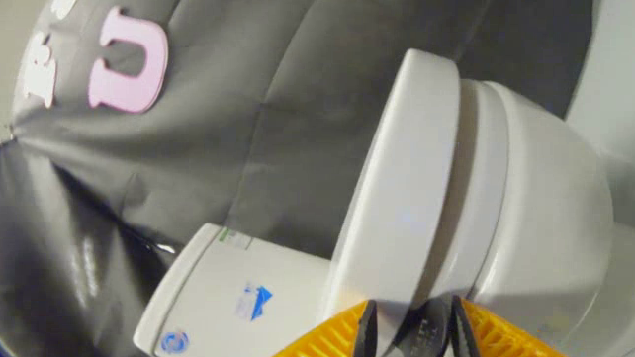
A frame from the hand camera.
Prompt: From where this photo was taken, how far away is the black cloth wall at pixel [292, 57]?
[A] 256.3cm
[B] 66.9cm
[C] 130.9cm
Response: B

Prompt: Distance of pixel [582, 94] from the lens?
[A] 95.9cm
[B] 296.7cm
[C] 54.5cm
[D] 168.7cm
Response: C

Prompt: Estimate the distance from the camera to pixel [545, 85].
[A] 99.9cm
[B] 32.8cm
[C] 18.8cm
[D] 57.3cm
Response: D

